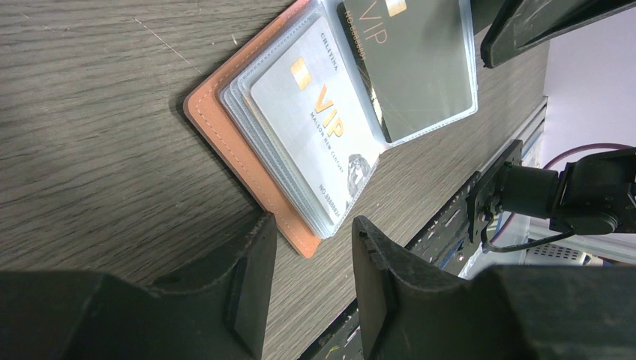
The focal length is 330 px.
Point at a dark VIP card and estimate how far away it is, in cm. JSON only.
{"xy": [405, 33], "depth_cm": 15.1}
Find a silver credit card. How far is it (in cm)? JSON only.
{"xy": [303, 93], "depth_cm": 13.6}
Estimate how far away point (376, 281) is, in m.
0.084
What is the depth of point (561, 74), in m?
0.581
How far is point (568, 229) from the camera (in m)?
0.363
